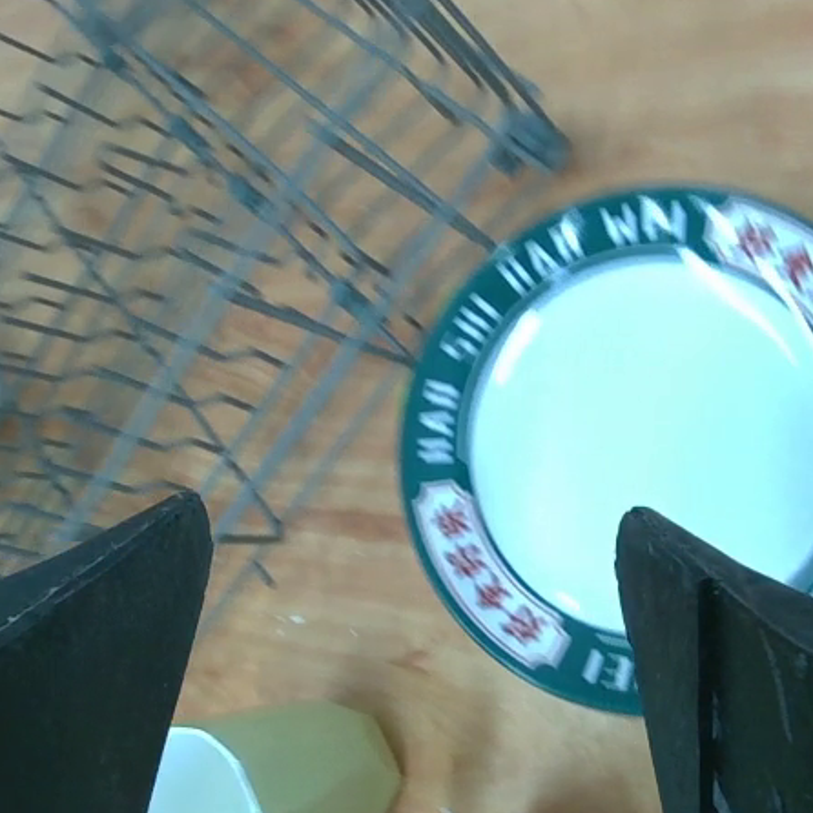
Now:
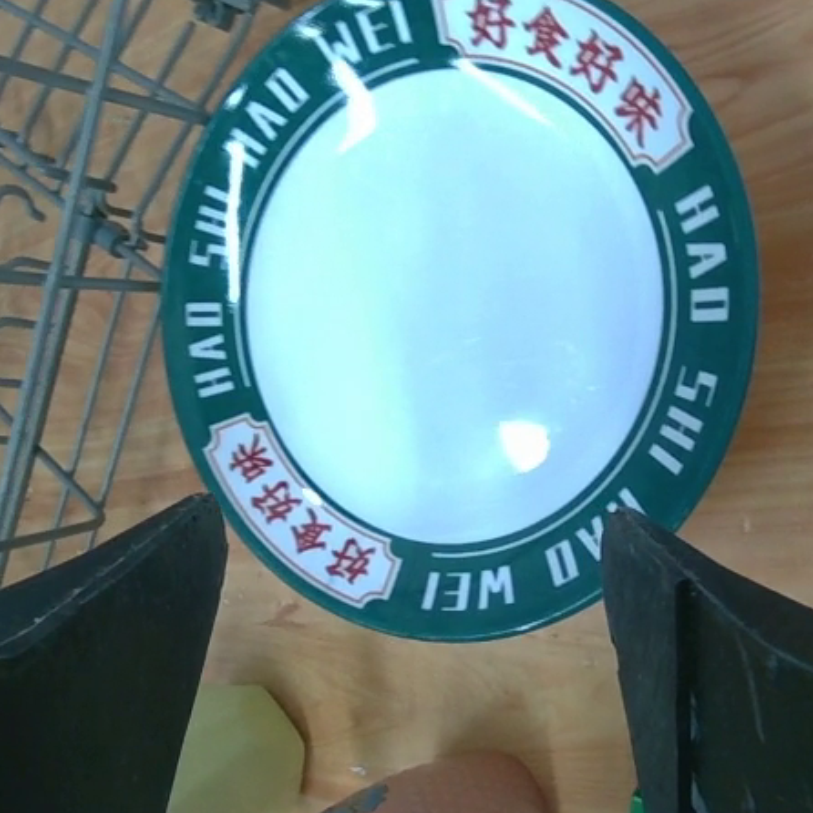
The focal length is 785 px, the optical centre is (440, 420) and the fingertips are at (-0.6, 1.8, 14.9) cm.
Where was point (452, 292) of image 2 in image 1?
[662, 434]
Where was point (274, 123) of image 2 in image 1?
[547, 265]
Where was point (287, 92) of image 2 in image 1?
[566, 245]
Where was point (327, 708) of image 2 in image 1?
[429, 749]
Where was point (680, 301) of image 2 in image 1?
out of view
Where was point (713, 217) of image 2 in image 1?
out of view
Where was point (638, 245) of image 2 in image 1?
out of view
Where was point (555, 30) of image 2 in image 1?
[805, 264]
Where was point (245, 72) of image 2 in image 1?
[533, 218]
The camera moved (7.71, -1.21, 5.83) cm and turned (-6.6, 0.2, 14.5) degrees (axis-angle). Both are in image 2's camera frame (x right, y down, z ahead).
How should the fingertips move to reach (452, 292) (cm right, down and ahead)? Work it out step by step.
In image 1: (662, 434)
Lens distortion: small
Corrected for the turn = (662, 434) rotated by (6.6, -0.2, -14.5) degrees = (646, 288)
Parallax in x = 646 - 452 = 194 px
Pixels from centre = 646 - 440 = 206 px
Depth = (focal length * move right - pixels from centre * move ahead) / parallax = (785 * 7.71 - 206 * 5.83) / 194 = (6052.35 - 1200.98) / 194 = 4851.37 / 194 = 25.0 cm
Right of the camera = (x - centre x) * depth / focal length = (452 - 440) * 25.0 / 785 = 0.4 cm
Down from the camera = (y - centre y) * depth / focal length = (292 - 420) * 25.0 / 785 = -4.1 cm
Offset = (right, down, depth) - fingertips = (0.4, -4.1, 25.0) - (-0.6, 1.8, 14.9) = (1.0, -5.9, 10.1) cm
Would closing now pinch that exact spot? no
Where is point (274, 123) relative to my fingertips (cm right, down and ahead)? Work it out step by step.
In image 1: (547, 265)
Lens distortion: small
Corrected for the turn = (547, 265) rotated by (6.6, -0.2, -14.5) degrees = (492, 147)
Parallax in x = 492 - 274 = 218 px
Pixels from centre = 492 - 440 = 52 px
Depth = (focal length * move right - pixels from centre * move ahead) / parallax = (785 * 7.71 - 52 * 5.83) / 218 = (6052.35 - 303.16) / 218 = 5749.19 / 218 = 26.4 cm
Right of the camera = (x - centre x) * depth / focal length = (274 - 440) * 26.4 / 785 = -5.6 cm
Down from the camera = (y - centre y) * depth / focal length = (123 - 420) * 26.4 / 785 = -10.0 cm
Offset = (right, down, depth) - fingertips = (-5.6, -10.0, 26.4) - (-0.6, 1.8, 14.9) = (-5.0, -11.8, 11.5) cm
Would closing now pinch that exact spot? no
